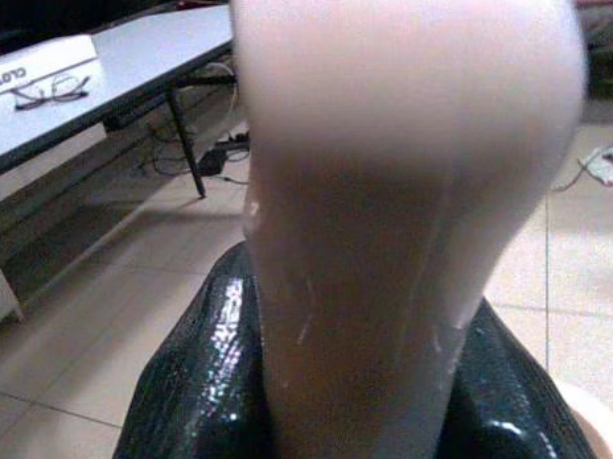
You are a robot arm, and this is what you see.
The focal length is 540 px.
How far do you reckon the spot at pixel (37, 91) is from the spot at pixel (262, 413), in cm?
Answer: 101.5 cm.
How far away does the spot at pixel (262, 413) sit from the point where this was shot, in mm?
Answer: 60 mm.
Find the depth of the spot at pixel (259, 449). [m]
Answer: 0.060 m.
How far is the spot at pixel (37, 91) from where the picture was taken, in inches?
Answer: 36.3 in.
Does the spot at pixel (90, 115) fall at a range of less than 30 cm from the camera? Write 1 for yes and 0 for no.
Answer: 0
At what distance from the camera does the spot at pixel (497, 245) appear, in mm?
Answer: 59 mm.
